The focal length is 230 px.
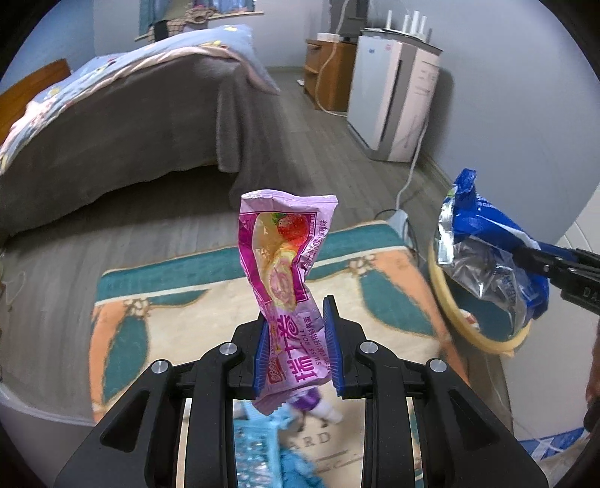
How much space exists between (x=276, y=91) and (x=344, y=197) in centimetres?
42.7

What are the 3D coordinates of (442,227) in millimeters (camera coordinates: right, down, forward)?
(101, -14, 142)

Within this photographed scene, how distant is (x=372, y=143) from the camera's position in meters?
0.930

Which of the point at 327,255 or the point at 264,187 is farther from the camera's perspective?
the point at 264,187

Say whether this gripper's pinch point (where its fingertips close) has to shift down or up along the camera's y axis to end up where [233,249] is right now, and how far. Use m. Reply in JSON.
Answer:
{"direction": "up", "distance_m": 0.032}

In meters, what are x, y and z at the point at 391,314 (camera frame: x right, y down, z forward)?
(0.121, 0.089, 0.283)

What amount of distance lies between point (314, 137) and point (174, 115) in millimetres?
752

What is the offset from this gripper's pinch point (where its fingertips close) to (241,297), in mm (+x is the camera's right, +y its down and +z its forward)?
(-77, 29, 160)

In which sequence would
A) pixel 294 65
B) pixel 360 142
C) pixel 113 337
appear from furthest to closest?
pixel 294 65, pixel 360 142, pixel 113 337

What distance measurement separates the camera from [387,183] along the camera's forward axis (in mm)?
867

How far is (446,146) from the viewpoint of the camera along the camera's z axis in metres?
0.788

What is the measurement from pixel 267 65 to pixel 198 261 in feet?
10.055

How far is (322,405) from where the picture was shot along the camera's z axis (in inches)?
7.95

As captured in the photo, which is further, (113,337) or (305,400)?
(113,337)

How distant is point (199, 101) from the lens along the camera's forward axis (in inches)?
18.33

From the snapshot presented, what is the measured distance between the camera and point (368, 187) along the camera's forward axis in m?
0.838

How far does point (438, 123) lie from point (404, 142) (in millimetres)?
198

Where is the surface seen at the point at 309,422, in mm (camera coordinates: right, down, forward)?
(9, 196, 205)

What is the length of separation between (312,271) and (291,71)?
3085mm

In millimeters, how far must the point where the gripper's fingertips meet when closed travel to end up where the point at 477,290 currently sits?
150

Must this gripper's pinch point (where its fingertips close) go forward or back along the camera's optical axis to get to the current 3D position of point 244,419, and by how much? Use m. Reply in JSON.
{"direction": "forward", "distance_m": 0.059}

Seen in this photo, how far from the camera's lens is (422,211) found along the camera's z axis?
78.2cm

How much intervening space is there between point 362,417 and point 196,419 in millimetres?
243

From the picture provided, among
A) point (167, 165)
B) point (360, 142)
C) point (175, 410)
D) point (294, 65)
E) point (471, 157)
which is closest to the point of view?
point (175, 410)

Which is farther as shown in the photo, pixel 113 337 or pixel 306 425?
pixel 113 337

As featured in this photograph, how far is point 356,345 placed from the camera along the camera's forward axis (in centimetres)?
7.8

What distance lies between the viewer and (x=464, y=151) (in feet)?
2.274
